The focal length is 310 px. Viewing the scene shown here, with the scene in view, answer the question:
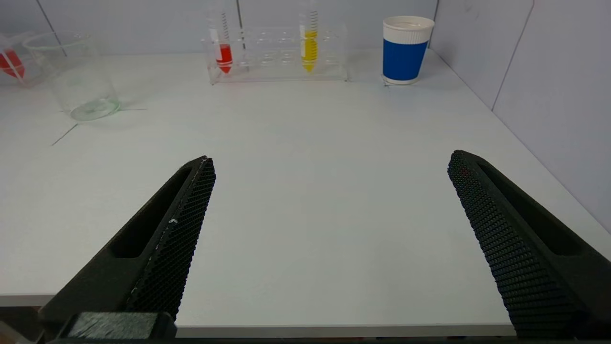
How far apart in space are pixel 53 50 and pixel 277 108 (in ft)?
0.929

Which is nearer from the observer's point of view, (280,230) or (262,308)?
(262,308)

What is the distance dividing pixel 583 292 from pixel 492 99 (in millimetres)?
441

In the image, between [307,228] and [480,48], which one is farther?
[480,48]

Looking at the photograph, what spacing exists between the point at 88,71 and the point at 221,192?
0.893ft

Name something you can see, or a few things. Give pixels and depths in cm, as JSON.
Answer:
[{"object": "table", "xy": [305, 191], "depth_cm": 31.6}]

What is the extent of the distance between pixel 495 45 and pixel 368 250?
35.9 cm

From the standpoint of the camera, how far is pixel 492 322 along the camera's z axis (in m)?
0.208

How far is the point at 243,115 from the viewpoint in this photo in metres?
0.443

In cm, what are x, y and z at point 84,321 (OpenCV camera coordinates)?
(-4.4, 2.9, 6.0)

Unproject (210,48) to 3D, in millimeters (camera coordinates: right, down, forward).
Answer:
(-165, -215, 524)

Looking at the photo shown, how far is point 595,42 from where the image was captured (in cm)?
27.6

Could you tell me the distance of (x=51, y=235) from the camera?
0.277 metres

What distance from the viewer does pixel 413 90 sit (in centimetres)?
49.5

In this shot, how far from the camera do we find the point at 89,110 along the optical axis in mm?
437

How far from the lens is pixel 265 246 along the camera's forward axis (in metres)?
0.263

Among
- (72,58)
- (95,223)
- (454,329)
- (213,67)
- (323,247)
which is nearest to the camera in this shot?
(454,329)

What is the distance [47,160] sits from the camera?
0.368 meters
